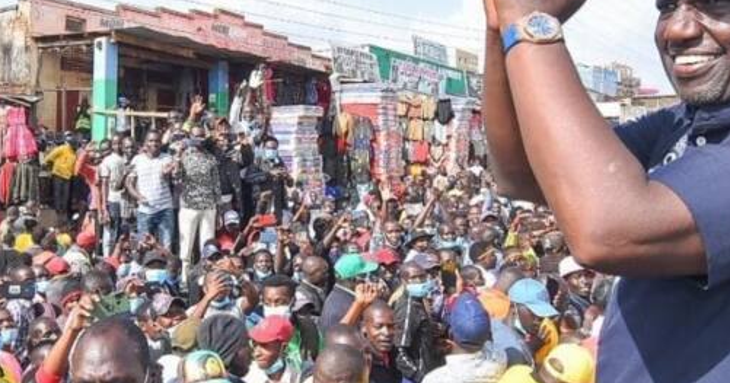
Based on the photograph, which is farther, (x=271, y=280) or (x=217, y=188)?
(x=217, y=188)

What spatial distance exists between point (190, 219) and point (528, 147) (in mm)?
12090

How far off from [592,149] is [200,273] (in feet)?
29.6

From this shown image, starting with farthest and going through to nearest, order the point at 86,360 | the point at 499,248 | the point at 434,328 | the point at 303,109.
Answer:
the point at 303,109 → the point at 499,248 → the point at 434,328 → the point at 86,360

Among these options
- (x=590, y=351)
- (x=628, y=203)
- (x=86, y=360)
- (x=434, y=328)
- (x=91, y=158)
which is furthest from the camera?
(x=91, y=158)

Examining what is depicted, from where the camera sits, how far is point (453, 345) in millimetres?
4972

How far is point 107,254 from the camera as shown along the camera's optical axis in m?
13.2

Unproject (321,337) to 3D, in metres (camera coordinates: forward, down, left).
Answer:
(6.50, 1.02, 0.30)

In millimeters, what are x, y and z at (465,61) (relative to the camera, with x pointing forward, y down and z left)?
(32798, -4626, -3599)

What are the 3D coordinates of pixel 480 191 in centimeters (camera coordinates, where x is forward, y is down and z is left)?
(1929, 0, -243)

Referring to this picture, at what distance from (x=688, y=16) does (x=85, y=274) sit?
794cm

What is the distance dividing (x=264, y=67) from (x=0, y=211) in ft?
19.4

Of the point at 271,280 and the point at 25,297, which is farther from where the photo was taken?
the point at 25,297

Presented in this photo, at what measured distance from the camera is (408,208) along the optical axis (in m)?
16.3

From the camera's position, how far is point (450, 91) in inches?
1039

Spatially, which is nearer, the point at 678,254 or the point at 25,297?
the point at 678,254

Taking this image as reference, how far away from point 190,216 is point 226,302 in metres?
5.71

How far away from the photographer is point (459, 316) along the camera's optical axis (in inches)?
192

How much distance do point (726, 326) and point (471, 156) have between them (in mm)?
22469

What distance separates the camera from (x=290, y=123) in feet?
54.8

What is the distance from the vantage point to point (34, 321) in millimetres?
6974

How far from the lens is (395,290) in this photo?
7558 millimetres

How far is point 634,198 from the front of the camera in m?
1.03
